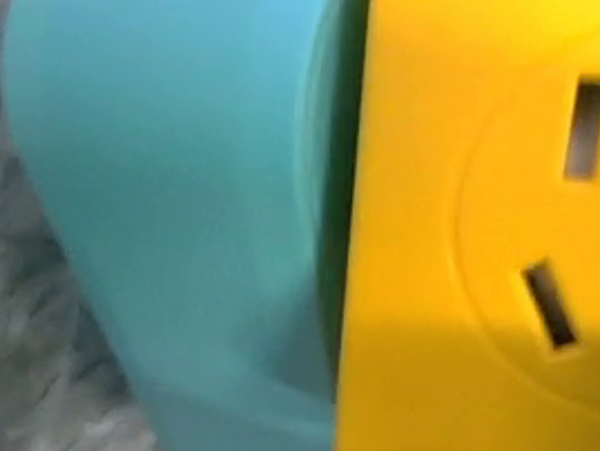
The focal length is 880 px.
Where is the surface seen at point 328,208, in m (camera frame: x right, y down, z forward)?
(0.003, -0.001, 0.088)

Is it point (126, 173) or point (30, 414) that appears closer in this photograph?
point (126, 173)

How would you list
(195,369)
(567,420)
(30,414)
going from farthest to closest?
(30,414) → (195,369) → (567,420)

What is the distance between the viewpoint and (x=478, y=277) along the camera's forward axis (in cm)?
8.0

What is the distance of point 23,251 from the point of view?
152mm

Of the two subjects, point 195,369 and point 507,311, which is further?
point 195,369

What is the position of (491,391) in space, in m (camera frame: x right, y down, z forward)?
(0.018, 0.015, 0.081)

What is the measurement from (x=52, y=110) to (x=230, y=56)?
0.064 feet

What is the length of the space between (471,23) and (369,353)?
1.20 inches

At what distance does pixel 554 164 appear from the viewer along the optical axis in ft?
0.252

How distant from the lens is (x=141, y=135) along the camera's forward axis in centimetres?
8.5

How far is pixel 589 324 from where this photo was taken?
0.077 metres

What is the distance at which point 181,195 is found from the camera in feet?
0.286

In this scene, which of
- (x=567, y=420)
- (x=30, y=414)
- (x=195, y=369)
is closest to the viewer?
(x=567, y=420)

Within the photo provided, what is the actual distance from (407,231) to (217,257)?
0.070ft

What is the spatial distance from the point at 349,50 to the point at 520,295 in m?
0.027

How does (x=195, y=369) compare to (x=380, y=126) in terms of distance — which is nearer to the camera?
(x=380, y=126)

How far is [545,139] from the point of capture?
3.02 inches

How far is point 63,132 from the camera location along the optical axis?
88 millimetres

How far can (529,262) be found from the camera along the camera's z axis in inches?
3.07

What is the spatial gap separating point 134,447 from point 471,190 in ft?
0.407

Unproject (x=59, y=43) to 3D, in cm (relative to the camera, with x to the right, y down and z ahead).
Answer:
(-2.4, -1.8, 8.6)
